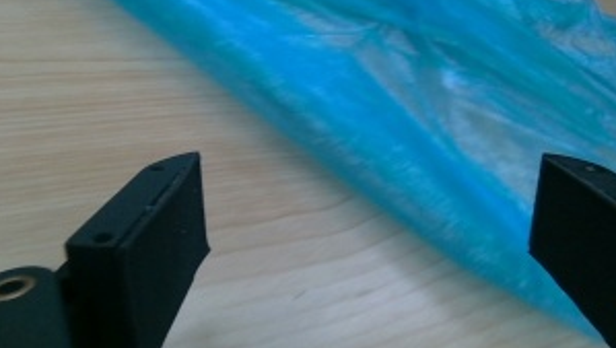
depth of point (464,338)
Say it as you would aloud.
Fourteen centimetres
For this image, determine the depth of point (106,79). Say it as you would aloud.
Eighteen centimetres
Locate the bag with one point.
(388,62)
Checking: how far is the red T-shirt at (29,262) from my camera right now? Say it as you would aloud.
No red T-shirt in view
